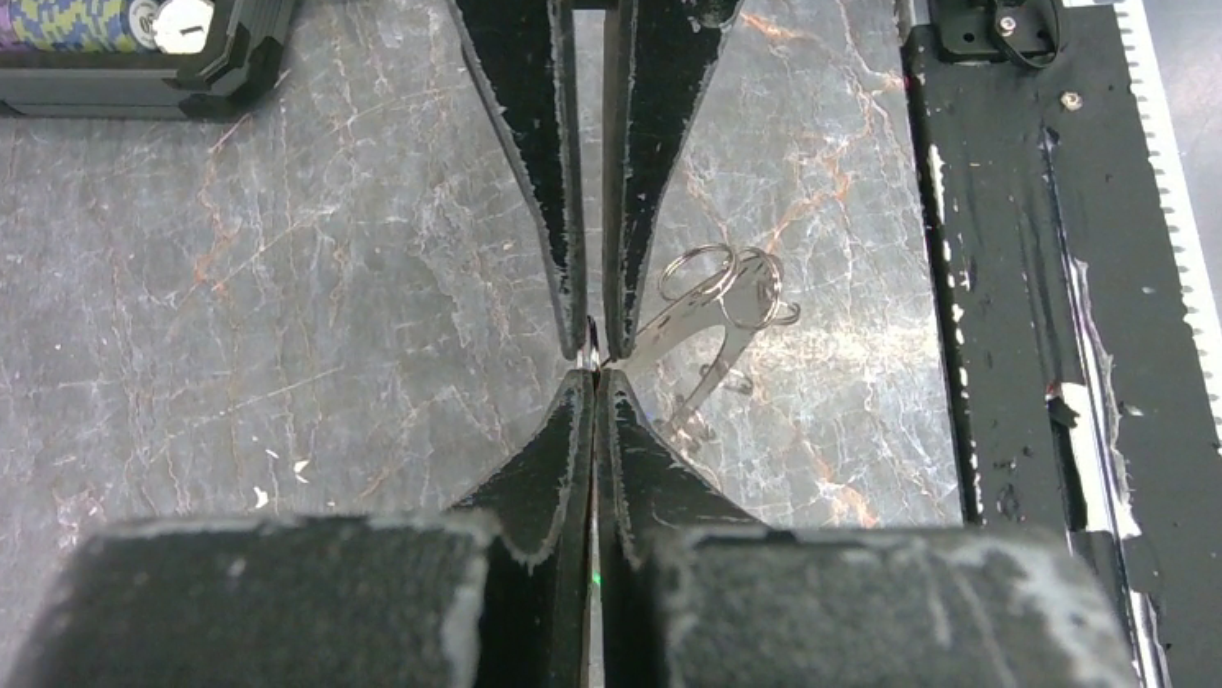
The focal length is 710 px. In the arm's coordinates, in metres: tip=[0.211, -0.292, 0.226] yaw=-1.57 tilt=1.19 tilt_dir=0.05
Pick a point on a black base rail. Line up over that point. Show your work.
Black base rail: at (1016, 309)
Where the gripper would land: (649, 462)
Error right in the picture ≈ 0.188 m
Error up in the picture ≈ 0.073 m
Picture right, in the arm's axes = (cos(yaw), sin(yaw)) = (cos(-1.57), sin(-1.57)) = (0.001, -1.000)
Picture up, in the arm's axes = (-sin(yaw), cos(yaw)) = (1.000, 0.001)
Move = error right × picture right + error up × picture up = 0.188 × (0.001, -1.000) + 0.073 × (1.000, 0.001) = (0.073, -0.188) m
New position = tip + move = (0.211, -0.292) + (0.073, -0.188) = (0.284, -0.480) m
Distance to move = √(0.073² + (-0.188)²) = 0.202 m
Lined up before moving (within 0.02 m)? 0.202 ≥ 0.02, so no
